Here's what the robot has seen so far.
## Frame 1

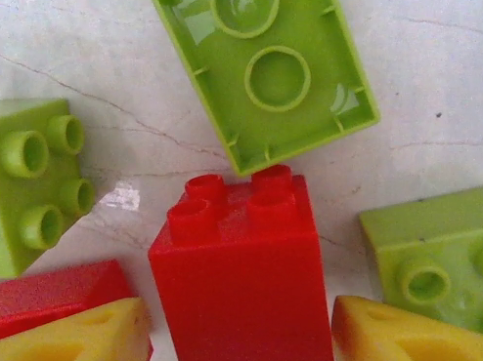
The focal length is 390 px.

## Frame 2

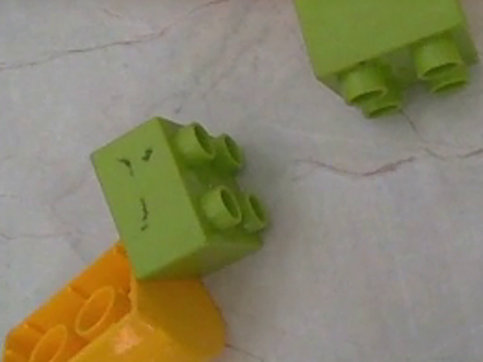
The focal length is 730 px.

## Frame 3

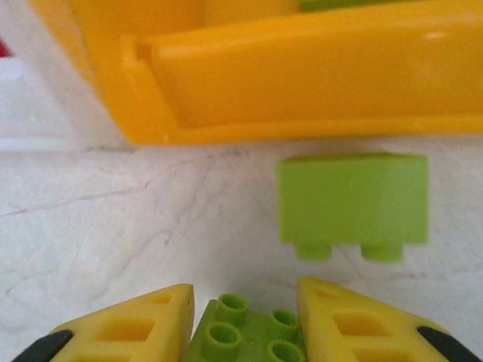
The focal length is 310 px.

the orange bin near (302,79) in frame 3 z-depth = 2.2 inches
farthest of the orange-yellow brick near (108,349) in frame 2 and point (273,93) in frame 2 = point (273,93) in frame 2
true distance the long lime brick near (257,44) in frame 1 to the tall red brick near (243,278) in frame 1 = 1.9 inches
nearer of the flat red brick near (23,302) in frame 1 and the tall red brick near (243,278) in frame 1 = the tall red brick
